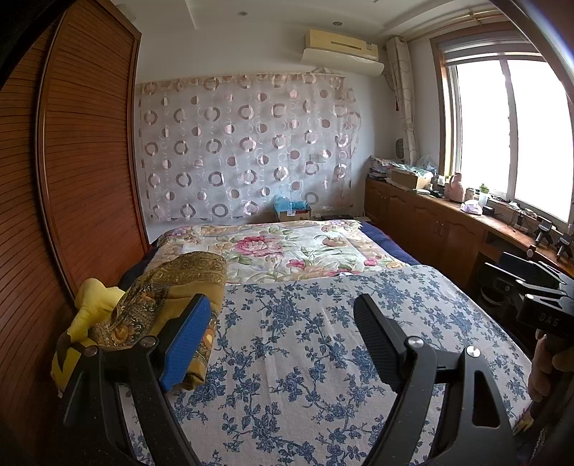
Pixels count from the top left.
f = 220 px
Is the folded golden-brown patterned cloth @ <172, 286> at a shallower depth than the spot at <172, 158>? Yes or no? Yes.
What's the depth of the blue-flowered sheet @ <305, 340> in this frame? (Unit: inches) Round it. 12
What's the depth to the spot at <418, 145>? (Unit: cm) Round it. 183
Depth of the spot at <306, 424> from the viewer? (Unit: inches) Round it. 7
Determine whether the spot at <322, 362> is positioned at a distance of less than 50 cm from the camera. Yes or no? Yes.
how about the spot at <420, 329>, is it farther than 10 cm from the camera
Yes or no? Yes.
